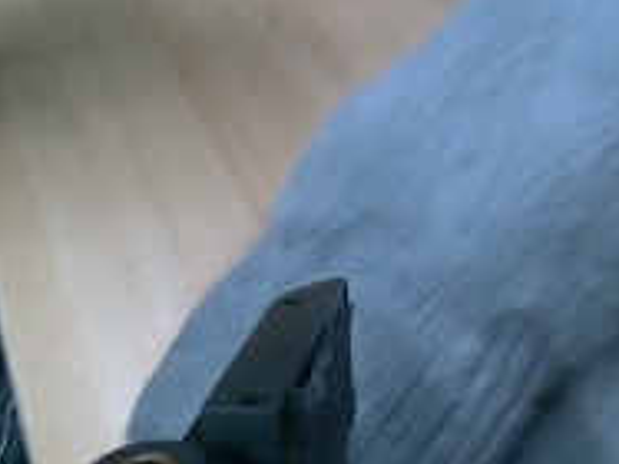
> Estimate the camera's range to point (71, 11). Measure in inches.
Approx. 12.8 in.
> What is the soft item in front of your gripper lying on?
A light wooden surface
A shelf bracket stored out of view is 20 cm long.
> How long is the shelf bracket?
The shelf bracket is 20 cm long.
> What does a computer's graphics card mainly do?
It renders the images that are shown on the screen.
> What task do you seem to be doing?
Handling a piece of fabric
> For this image, determine the depth of point (216, 127). Measure in inches.
Approx. 10.2 in.
> Does the spot at (551, 296) lie beyond 3.1 in of the camera? Return a boolean.
True
> I need the actual distance from point (220, 180) to the spot at (551, 296), not the on-screen one. Measure in inches.
Approx. 5.0 in.
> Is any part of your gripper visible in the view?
Yes, at the bottom
